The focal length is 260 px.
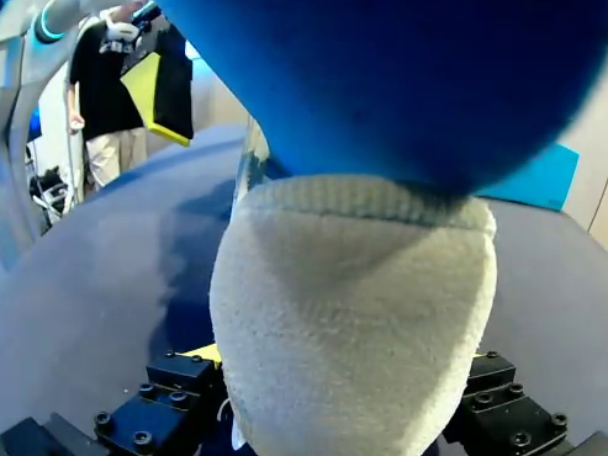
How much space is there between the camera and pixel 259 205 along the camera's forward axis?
6.4cm

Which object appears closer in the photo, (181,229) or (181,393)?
(181,393)

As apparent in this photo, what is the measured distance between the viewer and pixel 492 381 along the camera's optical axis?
0.057 m

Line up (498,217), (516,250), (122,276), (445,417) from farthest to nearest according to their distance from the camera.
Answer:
(498,217)
(516,250)
(122,276)
(445,417)

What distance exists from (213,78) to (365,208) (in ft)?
6.915

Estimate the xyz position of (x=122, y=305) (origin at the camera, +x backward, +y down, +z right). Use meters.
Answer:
(-0.161, 0.056, -0.144)

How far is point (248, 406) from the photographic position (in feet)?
0.204

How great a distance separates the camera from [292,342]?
0.058 metres

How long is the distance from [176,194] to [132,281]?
7.16 inches

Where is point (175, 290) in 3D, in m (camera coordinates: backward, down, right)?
(-0.179, 0.046, -0.100)

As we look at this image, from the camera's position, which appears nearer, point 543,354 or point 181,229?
point 543,354

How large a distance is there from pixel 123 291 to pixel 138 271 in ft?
0.085

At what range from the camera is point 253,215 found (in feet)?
0.210

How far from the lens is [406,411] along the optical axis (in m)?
0.051

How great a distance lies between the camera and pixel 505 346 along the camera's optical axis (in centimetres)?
12.7

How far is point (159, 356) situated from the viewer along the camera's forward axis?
5.04 inches

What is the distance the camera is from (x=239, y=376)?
0.063m

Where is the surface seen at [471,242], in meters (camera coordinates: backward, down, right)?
(-0.054, 0.003, 0.041)

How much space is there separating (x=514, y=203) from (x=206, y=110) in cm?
203.7

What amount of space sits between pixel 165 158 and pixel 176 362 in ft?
1.801

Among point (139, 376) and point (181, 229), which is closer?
point (139, 376)

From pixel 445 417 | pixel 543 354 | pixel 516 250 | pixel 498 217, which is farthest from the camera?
pixel 498 217

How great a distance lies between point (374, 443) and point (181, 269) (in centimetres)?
19.5
